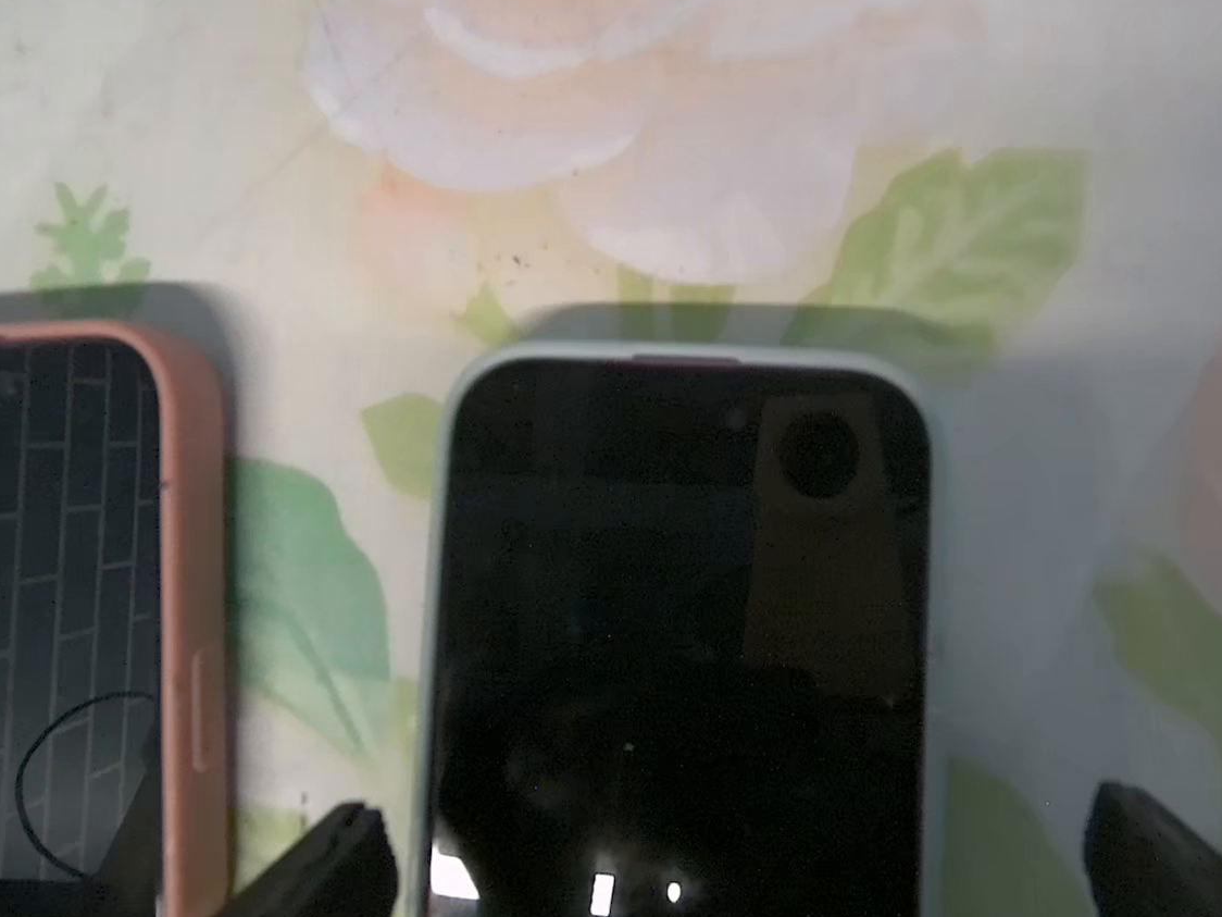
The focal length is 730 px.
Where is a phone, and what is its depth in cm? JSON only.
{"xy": [677, 819], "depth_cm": 9.8}
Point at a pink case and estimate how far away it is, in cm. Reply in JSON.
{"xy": [191, 397], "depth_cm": 11.5}
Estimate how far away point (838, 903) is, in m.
0.096
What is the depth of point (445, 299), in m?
0.122
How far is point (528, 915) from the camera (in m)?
0.098
